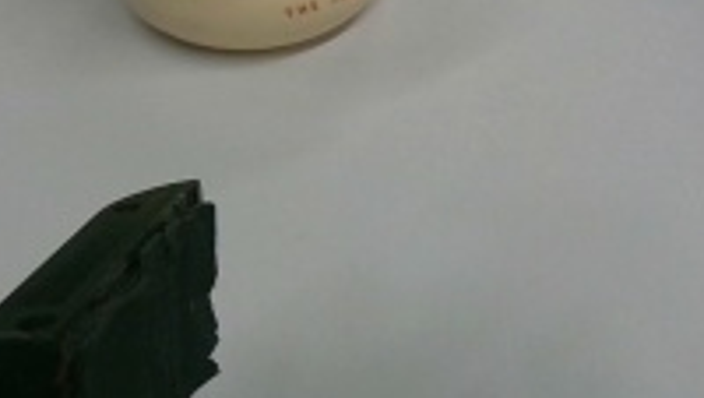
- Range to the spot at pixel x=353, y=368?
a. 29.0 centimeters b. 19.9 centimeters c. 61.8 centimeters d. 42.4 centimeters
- b
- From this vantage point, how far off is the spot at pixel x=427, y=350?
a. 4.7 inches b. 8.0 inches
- b
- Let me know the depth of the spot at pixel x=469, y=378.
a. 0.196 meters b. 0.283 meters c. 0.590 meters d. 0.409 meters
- a
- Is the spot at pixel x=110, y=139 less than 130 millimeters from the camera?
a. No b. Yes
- a
